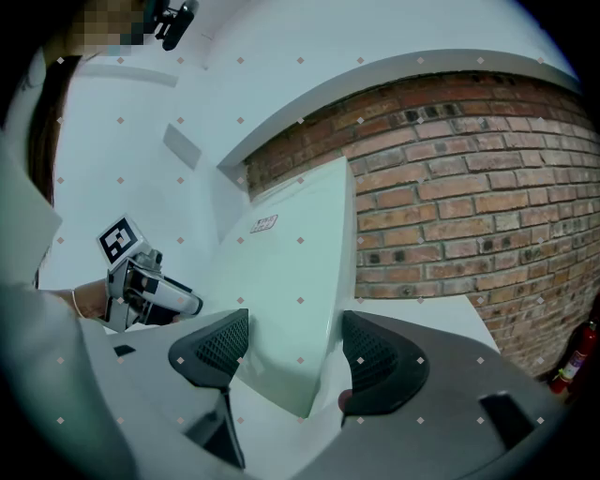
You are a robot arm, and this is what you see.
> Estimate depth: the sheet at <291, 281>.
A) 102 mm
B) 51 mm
A
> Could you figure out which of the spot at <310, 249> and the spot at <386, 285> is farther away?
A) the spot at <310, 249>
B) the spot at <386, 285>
B
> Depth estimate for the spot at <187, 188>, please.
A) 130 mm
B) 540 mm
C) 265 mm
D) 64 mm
B
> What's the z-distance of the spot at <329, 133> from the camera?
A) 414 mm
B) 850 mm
A
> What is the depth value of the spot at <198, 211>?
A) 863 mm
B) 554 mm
B
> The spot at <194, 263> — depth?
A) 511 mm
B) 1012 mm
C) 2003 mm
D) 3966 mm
A
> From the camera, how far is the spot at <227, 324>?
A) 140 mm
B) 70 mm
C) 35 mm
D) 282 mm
B
